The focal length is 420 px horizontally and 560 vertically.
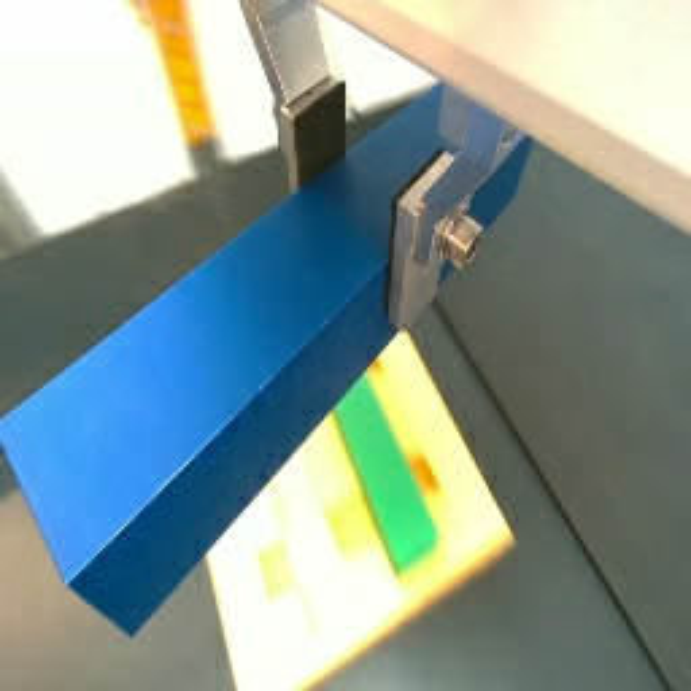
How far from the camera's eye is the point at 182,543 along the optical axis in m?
0.10

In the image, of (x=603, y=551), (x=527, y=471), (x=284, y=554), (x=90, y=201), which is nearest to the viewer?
(x=284, y=554)

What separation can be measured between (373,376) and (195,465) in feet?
1.09

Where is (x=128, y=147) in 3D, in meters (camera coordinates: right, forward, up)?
(-0.233, 0.465, 0.165)

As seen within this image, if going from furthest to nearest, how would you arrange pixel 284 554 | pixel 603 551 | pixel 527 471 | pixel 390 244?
pixel 527 471 > pixel 603 551 > pixel 284 554 > pixel 390 244

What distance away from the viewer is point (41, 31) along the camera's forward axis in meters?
0.41

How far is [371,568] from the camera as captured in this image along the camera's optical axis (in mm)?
335

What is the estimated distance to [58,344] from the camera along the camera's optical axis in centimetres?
41.9

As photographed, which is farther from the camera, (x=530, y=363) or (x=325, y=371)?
(x=530, y=363)

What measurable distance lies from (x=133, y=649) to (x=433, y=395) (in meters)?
0.32

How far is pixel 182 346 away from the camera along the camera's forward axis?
10.2 cm

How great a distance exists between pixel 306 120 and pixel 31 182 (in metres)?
0.45

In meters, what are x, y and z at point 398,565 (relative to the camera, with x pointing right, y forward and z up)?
(0.045, 0.312, -0.123)

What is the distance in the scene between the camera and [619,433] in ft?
1.20

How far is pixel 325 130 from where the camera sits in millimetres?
136

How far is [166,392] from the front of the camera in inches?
3.76

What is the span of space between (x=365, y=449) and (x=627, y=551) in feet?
0.77

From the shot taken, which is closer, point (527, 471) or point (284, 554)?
point (284, 554)

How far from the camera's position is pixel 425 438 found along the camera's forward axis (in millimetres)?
381

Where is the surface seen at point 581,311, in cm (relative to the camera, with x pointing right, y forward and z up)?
(23.0, 39.4, 2.4)

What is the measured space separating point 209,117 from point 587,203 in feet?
1.35

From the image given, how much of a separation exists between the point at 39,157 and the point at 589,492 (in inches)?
23.72

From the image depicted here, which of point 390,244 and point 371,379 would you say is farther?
point 371,379
